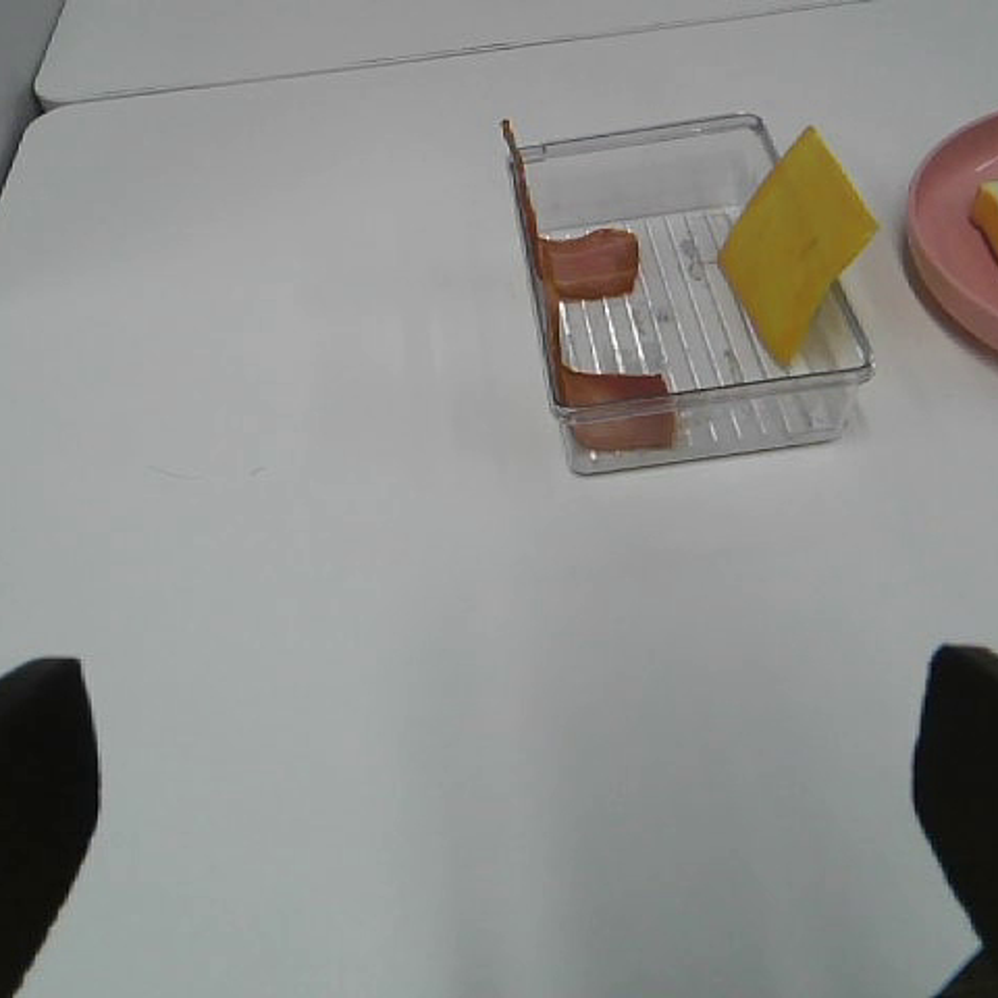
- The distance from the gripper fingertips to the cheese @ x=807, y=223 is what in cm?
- 39.7 cm
